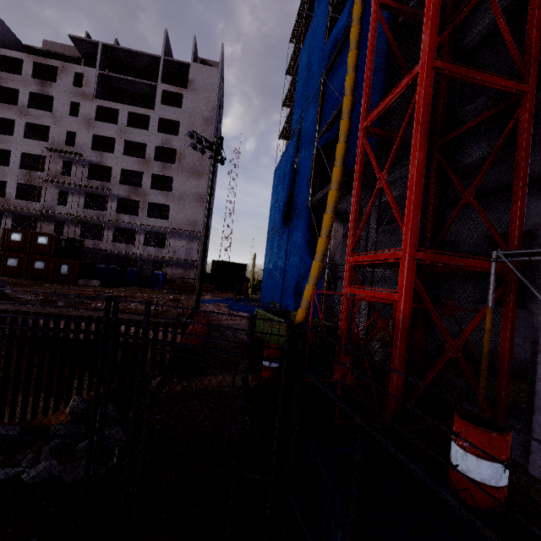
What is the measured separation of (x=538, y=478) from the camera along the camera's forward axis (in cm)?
493

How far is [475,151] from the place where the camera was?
302 inches

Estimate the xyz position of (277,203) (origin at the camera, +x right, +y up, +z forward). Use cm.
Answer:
(73, 687, 2766)

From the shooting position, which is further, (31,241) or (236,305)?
(31,241)

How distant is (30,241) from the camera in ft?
92.3

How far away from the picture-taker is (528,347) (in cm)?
934

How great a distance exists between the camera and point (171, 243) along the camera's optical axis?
3806cm

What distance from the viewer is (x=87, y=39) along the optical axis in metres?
36.5

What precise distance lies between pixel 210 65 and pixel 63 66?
20.0 m

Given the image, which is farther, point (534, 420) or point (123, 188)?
point (123, 188)

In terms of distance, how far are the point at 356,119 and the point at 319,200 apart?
18.0 feet

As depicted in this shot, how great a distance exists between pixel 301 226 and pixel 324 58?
10.5m

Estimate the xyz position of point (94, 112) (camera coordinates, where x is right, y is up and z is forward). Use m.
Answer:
(-23.76, 21.37, 36.47)

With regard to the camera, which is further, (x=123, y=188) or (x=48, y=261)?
(x=123, y=188)

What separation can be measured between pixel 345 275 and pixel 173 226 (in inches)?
1361

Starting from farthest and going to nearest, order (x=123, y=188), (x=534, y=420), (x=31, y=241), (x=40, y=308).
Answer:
1. (x=123, y=188)
2. (x=31, y=241)
3. (x=40, y=308)
4. (x=534, y=420)

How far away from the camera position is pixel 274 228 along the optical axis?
2800cm

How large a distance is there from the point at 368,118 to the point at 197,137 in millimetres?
11387

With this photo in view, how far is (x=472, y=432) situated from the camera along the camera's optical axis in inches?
121

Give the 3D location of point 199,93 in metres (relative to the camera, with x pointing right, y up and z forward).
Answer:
(-10.14, 25.45, 38.88)

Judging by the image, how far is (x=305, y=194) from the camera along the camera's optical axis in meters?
17.6

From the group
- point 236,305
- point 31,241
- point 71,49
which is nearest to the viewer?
point 236,305

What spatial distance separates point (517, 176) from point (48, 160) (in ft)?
154
